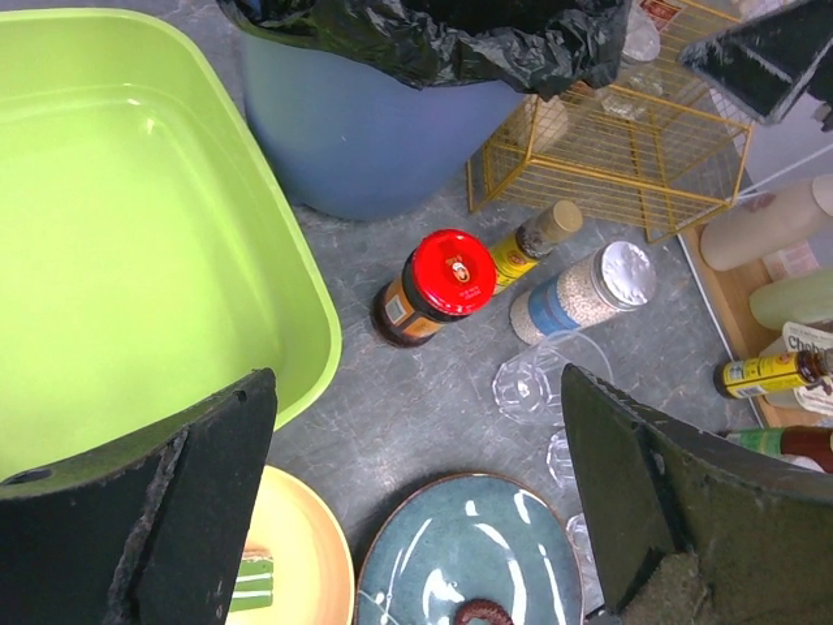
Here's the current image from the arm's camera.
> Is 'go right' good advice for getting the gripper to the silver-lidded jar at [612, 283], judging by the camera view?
Yes
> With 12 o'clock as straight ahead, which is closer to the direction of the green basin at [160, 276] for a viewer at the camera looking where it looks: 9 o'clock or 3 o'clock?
9 o'clock
